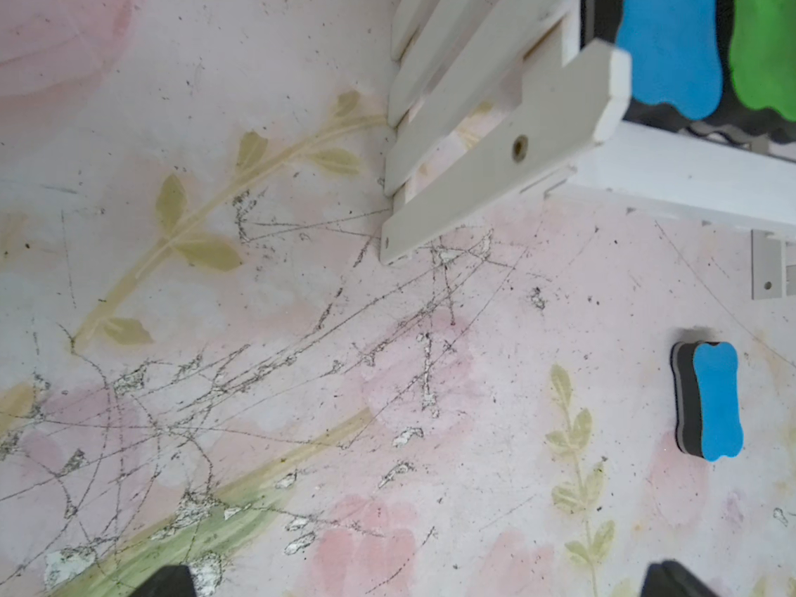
<question>In this image, is the blue eraser at (702, 361) narrower than 2 cm?</question>
<answer>no</answer>
